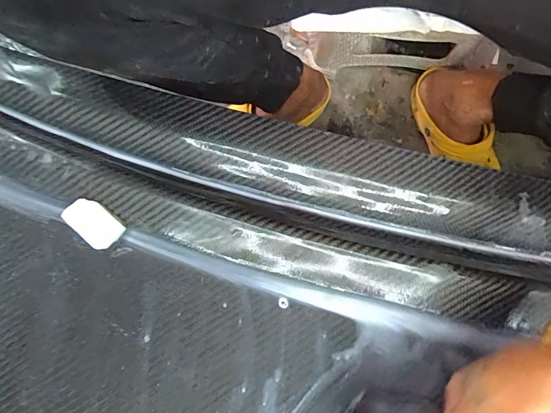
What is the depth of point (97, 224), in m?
0.31
